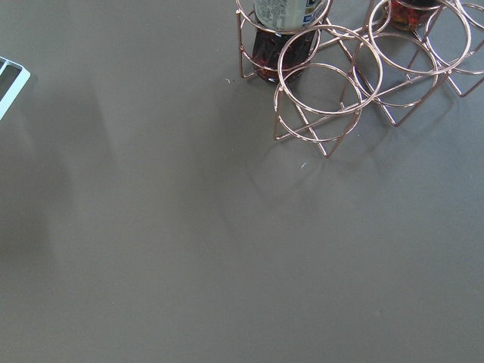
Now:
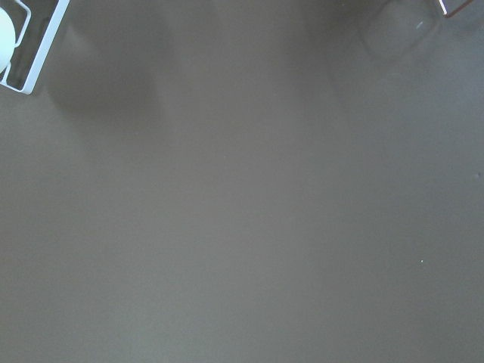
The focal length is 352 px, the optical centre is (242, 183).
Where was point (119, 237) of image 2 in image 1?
out of view
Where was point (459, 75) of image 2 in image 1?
[347, 209]
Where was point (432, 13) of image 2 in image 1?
[315, 154]
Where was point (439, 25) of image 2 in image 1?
[322, 164]
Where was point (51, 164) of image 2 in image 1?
out of view
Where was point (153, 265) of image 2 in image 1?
out of view
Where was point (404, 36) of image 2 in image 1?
[290, 175]
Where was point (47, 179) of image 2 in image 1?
out of view
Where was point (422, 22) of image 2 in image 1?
[306, 162]
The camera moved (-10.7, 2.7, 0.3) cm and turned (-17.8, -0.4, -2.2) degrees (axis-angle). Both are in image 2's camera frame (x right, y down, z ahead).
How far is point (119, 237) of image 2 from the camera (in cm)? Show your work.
Same point in image 1: out of view, so can't triangulate
Depth by eye ≈ 38.6 cm
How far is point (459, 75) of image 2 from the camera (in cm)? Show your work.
Same point in image 1: (347, 209)
Lens distortion: small
Corrected for the turn = (347, 209) rotated by (17.8, 0.4, 2.2) degrees = (353, 102)
Shift in x = 353 - 459 = -106 px
Pixels from centre = 353 - 242 = 111 px
Depth = (focal length · move right - pixels from centre · move ahead) / shift = (352 · (-10.7) - 111 · 0.3) / (-106) = (-3766.4 - 33.3) / (-106) = -3799.7 / (-106) = 35.8 cm
